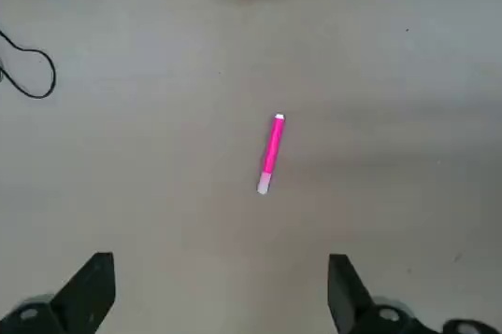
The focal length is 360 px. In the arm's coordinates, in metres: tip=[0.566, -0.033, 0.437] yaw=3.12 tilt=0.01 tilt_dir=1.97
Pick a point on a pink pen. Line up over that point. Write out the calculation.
Pink pen: at (279, 118)
Spot straight below the gripper: (240, 136)
Error right in the picture ~ 0.062 m
Error up in the picture ~ 0.029 m
Picture right, in the arm's axes = (cos(yaw), sin(yaw)) = (cos(3.12), sin(3.12)) = (-1.000, 0.022)
Picture up, in the arm's axes = (-sin(yaw), cos(yaw)) = (-0.022, -1.000)
Move = error right * picture right + error up * picture up = 0.062 * (-1.000, 0.022) + 0.029 * (-0.022, -1.000) = (-0.063, -0.028) m
Target = tip + move = (0.566, -0.033) + (-0.063, -0.028) = (0.503, -0.061) m
Length of the move = sqrt((-0.063)**2 + (-0.028)**2) = 0.069 m
Lined up already (within 0.02 m)? 0.069 >= 0.02, so no
